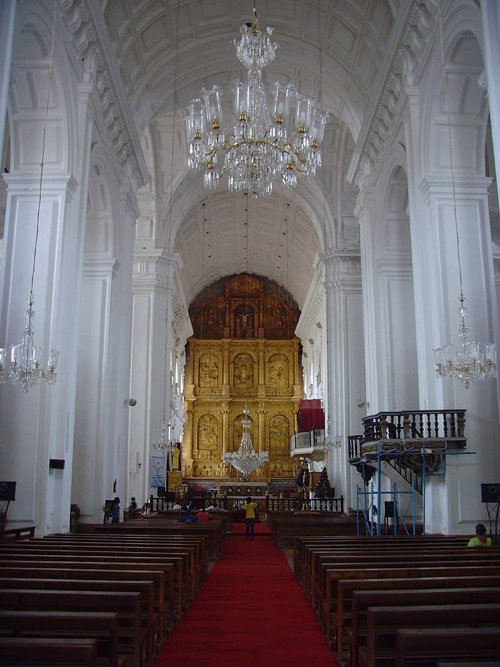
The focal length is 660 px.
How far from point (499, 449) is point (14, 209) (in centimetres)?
817

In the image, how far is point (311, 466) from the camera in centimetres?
2841

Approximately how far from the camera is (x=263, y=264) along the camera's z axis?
111 feet

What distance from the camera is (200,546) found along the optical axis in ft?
27.5

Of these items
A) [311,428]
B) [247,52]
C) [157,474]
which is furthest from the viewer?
[311,428]

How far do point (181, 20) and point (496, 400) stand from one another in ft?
33.6

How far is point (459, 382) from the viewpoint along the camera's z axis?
32.9 ft

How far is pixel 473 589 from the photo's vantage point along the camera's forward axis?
3635 millimetres

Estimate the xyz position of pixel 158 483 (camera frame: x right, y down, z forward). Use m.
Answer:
(-2.65, 4.35, 19.09)

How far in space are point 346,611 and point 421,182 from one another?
26.9ft

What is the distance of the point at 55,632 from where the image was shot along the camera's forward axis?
3.66 meters

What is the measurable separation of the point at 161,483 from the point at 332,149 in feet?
37.4

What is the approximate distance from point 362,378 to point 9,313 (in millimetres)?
12531

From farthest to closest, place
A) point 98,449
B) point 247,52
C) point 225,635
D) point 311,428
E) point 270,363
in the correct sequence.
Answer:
point 270,363 → point 311,428 → point 98,449 → point 247,52 → point 225,635

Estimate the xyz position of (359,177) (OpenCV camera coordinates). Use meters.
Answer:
(2.64, -3.78, 15.95)

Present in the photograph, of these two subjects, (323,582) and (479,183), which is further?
(479,183)

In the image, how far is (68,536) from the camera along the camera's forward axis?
8242 millimetres

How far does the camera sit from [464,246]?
34.8 ft

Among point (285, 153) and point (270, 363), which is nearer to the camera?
point (285, 153)

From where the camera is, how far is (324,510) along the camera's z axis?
1934cm

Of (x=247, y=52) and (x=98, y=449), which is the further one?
(x=98, y=449)

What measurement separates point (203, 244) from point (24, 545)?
2381 cm

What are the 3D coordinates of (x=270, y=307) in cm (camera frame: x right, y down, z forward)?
(115, -141, 3625)
